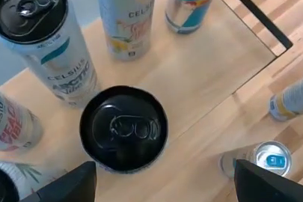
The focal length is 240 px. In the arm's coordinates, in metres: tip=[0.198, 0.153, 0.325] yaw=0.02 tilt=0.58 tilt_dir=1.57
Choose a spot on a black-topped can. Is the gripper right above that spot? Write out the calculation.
Black-topped can: pixel (123, 130)
Going straight down, the gripper lands at: (146, 185)
Offset right in the image ~ -0.020 m
Offset up in the image ~ 0.027 m
Image right, in the arm's axes = (cos(yaw), sin(yaw)) = (cos(0.02), sin(0.02)) = (1.000, 0.020)
Image up, in the arm's axes = (-sin(yaw), cos(yaw)) = (-0.020, 1.000)
Move = offset right * image right + offset up * image up = -0.020 * (1.000, 0.020) + 0.027 * (-0.020, 1.000) = (-0.021, 0.027) m
Target = tip + move = (0.198, 0.153) + (-0.021, 0.027) = (0.177, 0.180) m
Distance to move = sqrt((-0.021)**2 + 0.027**2) = 0.034 m
Lined up (within 0.02 m)? 0.034 >= 0.02, so no
